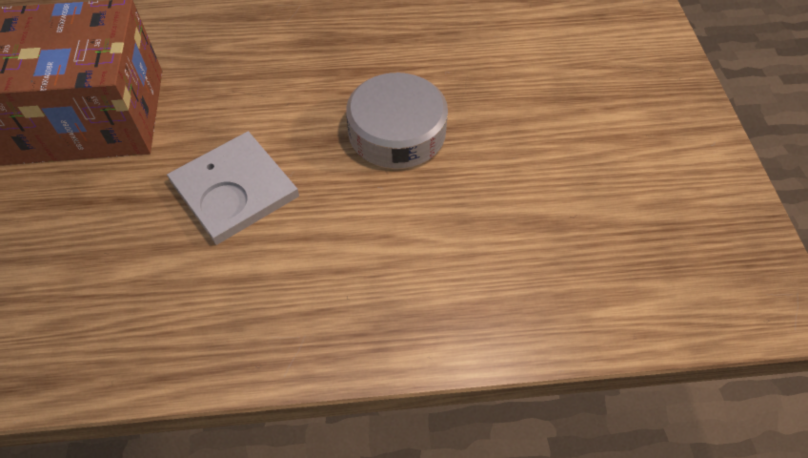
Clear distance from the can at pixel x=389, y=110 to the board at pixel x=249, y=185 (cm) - 6 centimeters
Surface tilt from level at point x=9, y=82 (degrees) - 0°
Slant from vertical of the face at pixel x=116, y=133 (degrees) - 0°
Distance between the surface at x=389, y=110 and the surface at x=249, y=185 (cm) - 13 centimeters
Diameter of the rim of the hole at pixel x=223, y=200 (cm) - 4 centimeters
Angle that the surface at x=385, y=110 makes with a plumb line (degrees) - 90°
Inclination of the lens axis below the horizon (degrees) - 57°
